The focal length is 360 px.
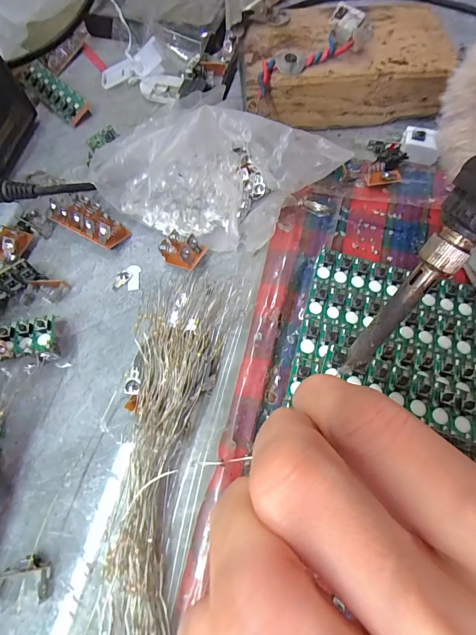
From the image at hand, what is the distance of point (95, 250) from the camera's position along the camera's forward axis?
225 millimetres

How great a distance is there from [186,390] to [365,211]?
160mm

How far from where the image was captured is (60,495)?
0.169 m

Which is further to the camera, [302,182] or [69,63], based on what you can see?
[69,63]

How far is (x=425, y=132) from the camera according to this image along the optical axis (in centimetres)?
23.9

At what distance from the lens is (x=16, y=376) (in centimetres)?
19.3

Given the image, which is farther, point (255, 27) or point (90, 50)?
point (90, 50)

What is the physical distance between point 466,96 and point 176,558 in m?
0.251

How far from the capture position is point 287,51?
24.3 centimetres

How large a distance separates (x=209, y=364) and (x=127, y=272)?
8.1cm

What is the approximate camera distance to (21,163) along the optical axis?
0.255 meters

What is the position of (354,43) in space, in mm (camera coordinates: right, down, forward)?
(75, -176, 231)

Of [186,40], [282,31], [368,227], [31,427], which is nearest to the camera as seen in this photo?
[31,427]

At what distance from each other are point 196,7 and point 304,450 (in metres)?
0.379

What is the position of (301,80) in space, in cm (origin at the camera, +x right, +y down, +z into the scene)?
(4.1, -15.4, 23.4)

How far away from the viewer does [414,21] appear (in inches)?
10.32

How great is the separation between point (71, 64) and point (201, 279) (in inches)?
9.34

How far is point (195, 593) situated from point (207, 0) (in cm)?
42.1

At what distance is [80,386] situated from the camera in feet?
0.624

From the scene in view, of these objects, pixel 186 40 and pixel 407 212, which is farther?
pixel 186 40

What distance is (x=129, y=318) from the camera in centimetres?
20.7

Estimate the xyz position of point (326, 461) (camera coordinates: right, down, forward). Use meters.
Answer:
(0.015, 0.024, 0.061)

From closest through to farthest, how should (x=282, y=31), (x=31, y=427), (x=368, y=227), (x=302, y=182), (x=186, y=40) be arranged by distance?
(x=31, y=427) → (x=302, y=182) → (x=368, y=227) → (x=282, y=31) → (x=186, y=40)
